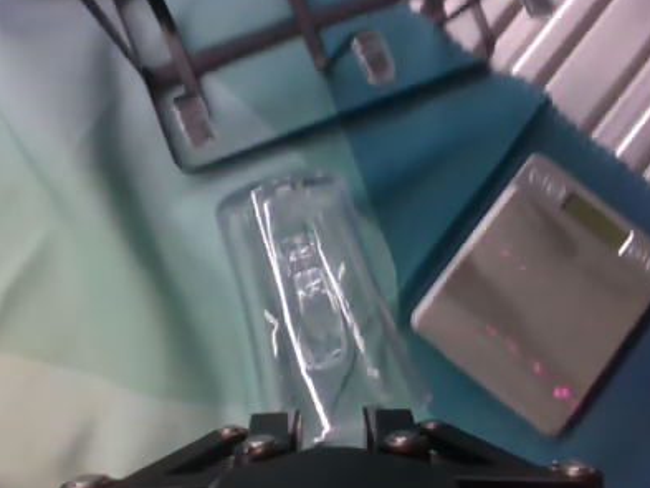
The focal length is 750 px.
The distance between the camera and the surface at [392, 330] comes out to 434mm.
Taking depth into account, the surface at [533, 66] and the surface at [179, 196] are 228mm apart.
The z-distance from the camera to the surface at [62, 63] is 425mm.
